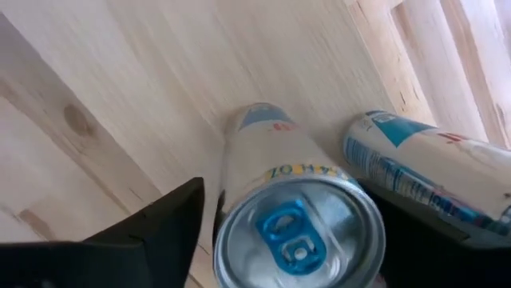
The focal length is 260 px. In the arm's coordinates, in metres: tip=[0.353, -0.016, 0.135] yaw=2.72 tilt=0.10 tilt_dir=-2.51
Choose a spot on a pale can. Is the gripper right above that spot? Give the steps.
Pale can: at (299, 233)
Going straight down, the gripper lands at: (285, 187)
Error right in the picture ~ -0.001 m
Error up in the picture ~ 0.002 m
Picture right, in the arm's axes = (cos(yaw), sin(yaw)) = (cos(2.72), sin(2.72)) = (-0.912, 0.409)
Picture up, in the arm's axes = (-sin(yaw), cos(yaw)) = (-0.409, -0.912)
Move = error right * picture right + error up * picture up = -0.001 * (-0.912, 0.409) + 0.002 * (-0.409, -0.912) = (0.000, -0.002) m
Goal = tip + move = (0.353, -0.016) + (0.000, -0.002) = (0.353, -0.018) m
Distance to move = sqrt(0.000**2 + (-0.002)**2) = 0.002 m
Lined up (within 0.02 m)? 0.002 < 0.02, so yes
